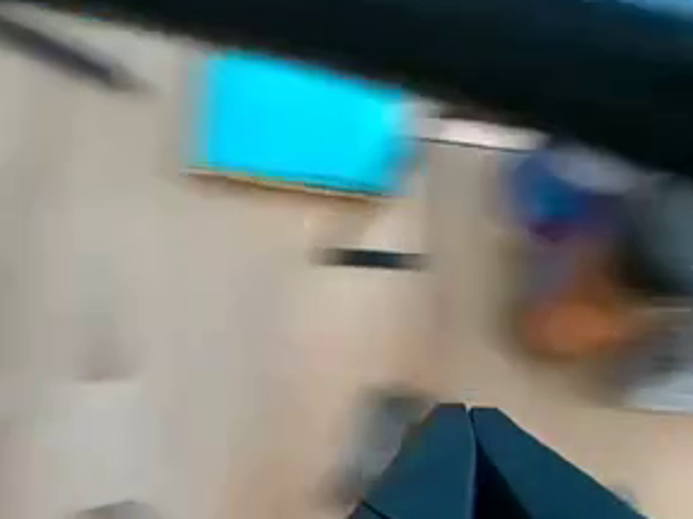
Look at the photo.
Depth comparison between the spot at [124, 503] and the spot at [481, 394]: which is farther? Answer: spot at [124, 503]
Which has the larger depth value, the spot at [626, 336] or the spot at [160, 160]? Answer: spot at [160, 160]
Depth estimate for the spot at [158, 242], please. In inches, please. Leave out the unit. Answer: 18.1
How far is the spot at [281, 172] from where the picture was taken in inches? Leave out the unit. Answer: 19.0
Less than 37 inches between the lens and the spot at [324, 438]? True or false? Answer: true
